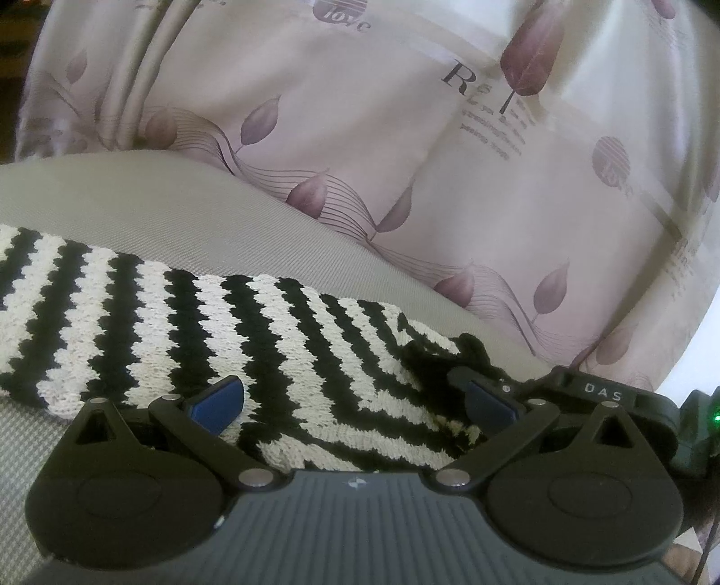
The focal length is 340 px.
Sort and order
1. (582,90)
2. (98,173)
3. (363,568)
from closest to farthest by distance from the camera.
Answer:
(363,568) < (98,173) < (582,90)

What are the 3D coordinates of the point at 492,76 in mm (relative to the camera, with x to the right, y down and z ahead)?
(196, -320, 383)

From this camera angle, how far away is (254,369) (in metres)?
0.17

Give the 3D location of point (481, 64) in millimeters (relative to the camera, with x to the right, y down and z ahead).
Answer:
(185, -348, 389)

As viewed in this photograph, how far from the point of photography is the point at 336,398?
18.3 centimetres

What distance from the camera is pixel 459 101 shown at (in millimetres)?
415

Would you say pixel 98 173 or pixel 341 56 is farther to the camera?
pixel 341 56

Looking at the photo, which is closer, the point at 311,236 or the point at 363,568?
the point at 363,568

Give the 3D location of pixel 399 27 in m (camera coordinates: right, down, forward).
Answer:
(0.064, -0.405, 0.382)

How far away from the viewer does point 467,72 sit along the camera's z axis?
39.8cm

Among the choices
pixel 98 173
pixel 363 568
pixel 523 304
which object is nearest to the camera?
pixel 363 568

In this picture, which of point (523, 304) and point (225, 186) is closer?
point (225, 186)

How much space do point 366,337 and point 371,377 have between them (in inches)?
1.75

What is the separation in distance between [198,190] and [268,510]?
426 mm

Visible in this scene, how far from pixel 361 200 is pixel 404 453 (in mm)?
411

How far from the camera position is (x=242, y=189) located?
0.47 meters

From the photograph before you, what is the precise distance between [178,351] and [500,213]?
0.47 m

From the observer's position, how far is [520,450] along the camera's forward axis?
0.07m

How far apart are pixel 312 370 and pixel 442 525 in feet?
0.49

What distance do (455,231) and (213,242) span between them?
0.35m

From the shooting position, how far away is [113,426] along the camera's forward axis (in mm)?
65

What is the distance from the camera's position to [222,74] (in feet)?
1.30

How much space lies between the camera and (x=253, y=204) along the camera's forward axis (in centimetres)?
44.3
